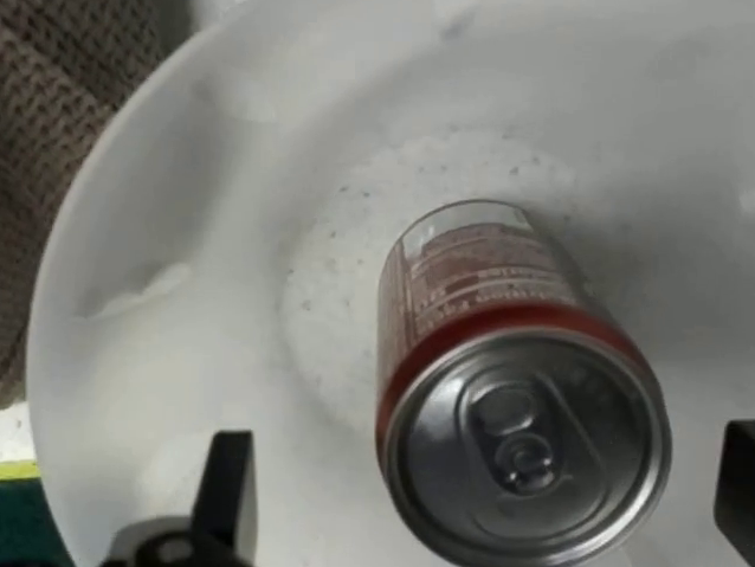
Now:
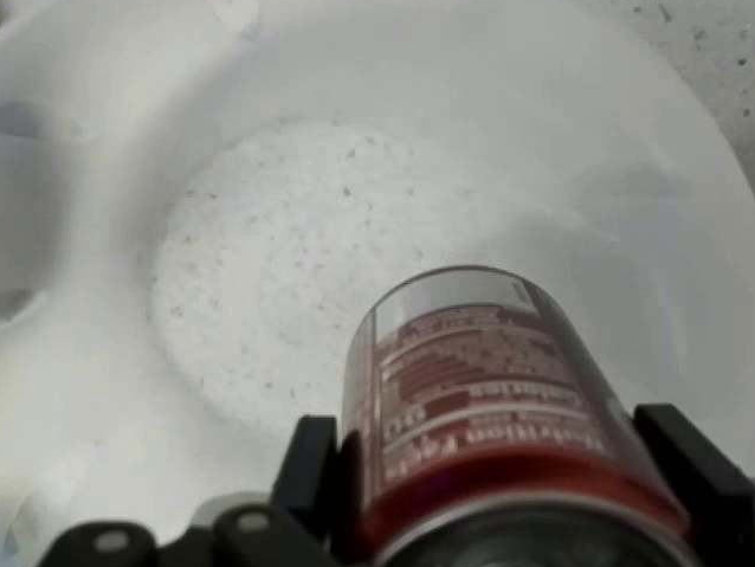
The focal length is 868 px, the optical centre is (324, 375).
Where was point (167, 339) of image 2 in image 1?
[293, 332]
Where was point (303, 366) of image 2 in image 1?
hidden
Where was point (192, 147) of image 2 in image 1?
[357, 143]
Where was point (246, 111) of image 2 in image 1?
[419, 115]
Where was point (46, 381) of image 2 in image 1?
[176, 358]
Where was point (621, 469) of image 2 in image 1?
moved
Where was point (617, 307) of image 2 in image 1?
[754, 362]
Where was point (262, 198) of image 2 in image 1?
[416, 204]
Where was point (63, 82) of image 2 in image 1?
[268, 58]
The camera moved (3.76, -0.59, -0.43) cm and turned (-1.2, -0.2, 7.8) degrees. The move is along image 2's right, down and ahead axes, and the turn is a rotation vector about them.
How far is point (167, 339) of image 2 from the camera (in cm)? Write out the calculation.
Match in image 1: (293, 332)
Lens distortion: small
Without the rotation = (293, 332) rotated by (1.2, 0.2, -7.8) degrees = (289, 318)
Parallax in x = 289 − 167 = 122 px
Pixels from centre = 289 − 324 = -35 px
Depth = (focal length × move right − pixels from centre × move ahead) / parallax = (868 × 3.76 − (-35) × (-0.43)) / 122 = (3263.68 − 15.05) / 122 = 3248.63 / 122 = 26.6 cm
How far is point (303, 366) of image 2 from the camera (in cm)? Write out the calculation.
Match in image 1: hidden, so can't triangulate
Depth by eye ≈ 27.0 cm
